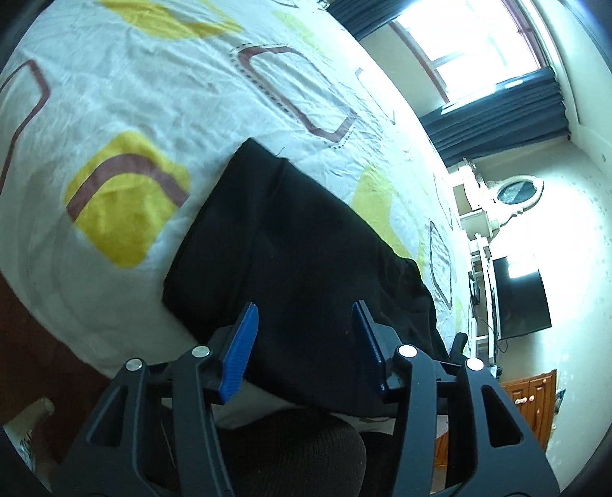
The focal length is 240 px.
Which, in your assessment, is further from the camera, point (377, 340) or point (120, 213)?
point (120, 213)

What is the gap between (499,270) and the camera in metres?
1.576

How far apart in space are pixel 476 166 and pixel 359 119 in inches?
122.33

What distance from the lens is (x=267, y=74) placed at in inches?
9.80

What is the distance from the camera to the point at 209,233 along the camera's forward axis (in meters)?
0.135

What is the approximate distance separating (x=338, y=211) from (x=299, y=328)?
10.8 centimetres

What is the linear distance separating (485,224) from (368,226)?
8.018 ft

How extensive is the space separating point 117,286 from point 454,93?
132.73 inches

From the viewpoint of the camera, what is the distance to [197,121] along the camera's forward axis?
16.1 cm

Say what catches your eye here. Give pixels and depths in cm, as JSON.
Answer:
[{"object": "folded black pants", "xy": [306, 244], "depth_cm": 18.2}]

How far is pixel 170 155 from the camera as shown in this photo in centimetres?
13.8

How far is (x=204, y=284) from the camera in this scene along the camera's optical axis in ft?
0.411

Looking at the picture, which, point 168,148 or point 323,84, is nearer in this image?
point 168,148

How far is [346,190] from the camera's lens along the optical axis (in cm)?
29.1

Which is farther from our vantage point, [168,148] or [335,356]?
[335,356]

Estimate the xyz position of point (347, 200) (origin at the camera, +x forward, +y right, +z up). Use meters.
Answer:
(0.286, 0.054, 0.060)

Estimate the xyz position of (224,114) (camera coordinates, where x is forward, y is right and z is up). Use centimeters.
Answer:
(18.3, -7.4, 12.3)

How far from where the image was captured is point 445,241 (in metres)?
0.688
